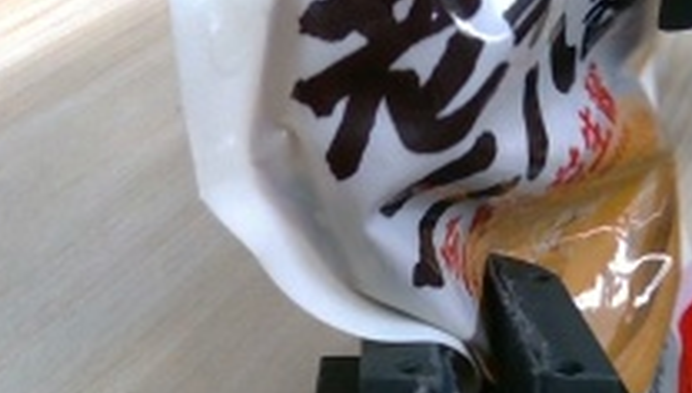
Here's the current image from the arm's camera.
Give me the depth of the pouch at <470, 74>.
7.5cm.
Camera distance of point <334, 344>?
15.0cm.
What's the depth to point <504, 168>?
8.6cm.
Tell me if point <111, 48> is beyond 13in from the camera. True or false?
False.
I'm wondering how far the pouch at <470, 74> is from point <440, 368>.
3.3cm.
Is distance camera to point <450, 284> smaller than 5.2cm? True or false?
False.
